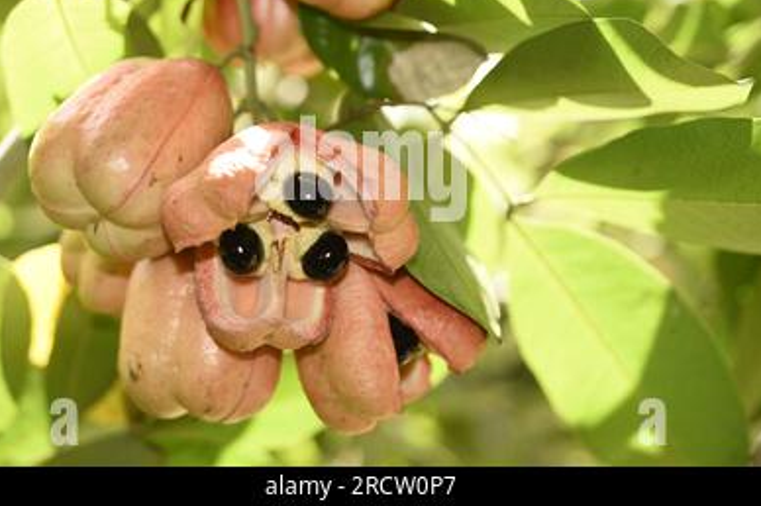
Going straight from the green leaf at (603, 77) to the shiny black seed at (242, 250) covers 16.7 cm.
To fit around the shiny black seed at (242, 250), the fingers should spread 1.7 cm.
